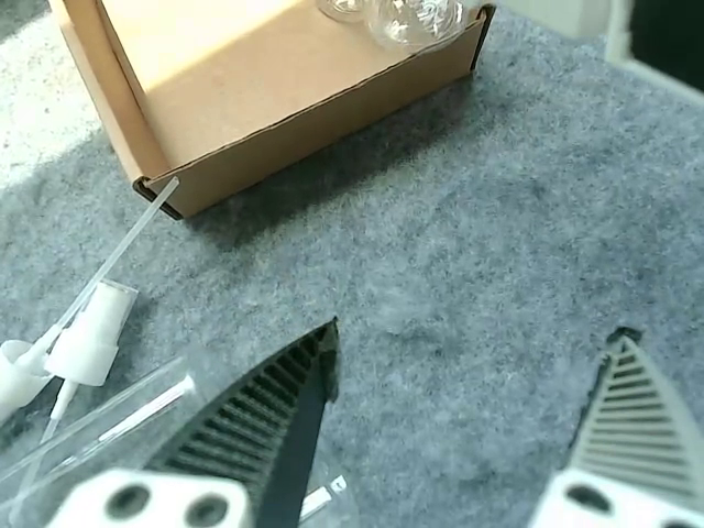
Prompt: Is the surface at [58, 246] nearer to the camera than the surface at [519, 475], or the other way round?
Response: the surface at [519, 475]

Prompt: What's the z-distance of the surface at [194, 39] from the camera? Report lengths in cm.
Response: 24 centimeters

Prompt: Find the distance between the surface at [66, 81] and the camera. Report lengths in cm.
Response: 25 centimeters

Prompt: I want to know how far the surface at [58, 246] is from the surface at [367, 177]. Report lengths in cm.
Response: 14 centimeters

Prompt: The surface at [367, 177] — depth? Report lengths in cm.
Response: 22 centimeters

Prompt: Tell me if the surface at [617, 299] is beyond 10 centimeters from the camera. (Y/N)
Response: Y

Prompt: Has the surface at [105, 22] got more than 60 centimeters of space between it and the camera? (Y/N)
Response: N

